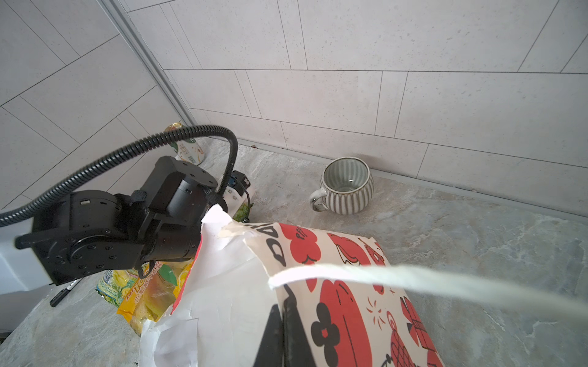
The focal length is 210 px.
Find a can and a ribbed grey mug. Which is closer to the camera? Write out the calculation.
Can: at (190, 153), depth ≈ 60.0 cm
Ribbed grey mug: at (344, 194), depth ≈ 36.5 cm
Comparison: 36.5 < 60.0
Answer: ribbed grey mug
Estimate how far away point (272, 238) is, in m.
0.134
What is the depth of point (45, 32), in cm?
45.4
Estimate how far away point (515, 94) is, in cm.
27.6
